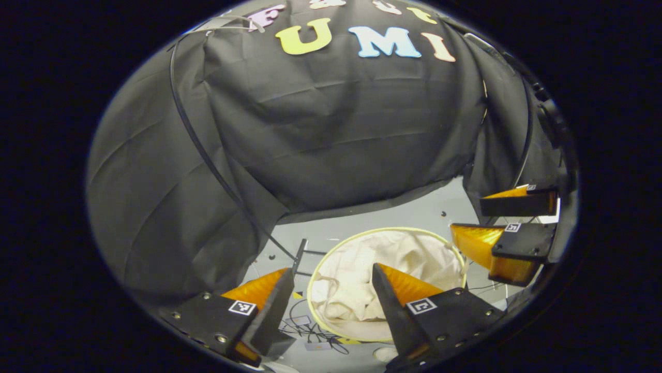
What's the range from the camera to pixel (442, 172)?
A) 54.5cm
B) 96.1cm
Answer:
B
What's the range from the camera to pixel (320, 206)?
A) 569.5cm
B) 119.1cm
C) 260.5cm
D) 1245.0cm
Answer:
B
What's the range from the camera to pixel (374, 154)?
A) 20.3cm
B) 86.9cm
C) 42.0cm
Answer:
B
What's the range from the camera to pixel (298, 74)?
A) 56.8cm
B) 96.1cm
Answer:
A
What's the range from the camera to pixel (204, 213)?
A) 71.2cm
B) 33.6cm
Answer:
A
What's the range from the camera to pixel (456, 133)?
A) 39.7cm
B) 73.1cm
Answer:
B
